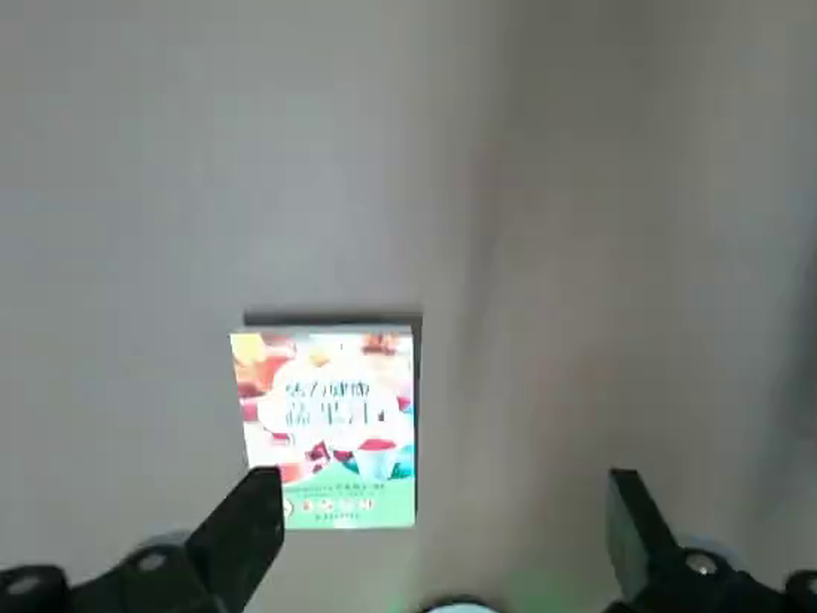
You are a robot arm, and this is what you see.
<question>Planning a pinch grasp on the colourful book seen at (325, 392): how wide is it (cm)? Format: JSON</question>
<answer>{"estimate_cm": 17.4}</answer>
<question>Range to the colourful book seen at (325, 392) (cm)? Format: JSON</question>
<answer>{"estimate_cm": 57.5}</answer>
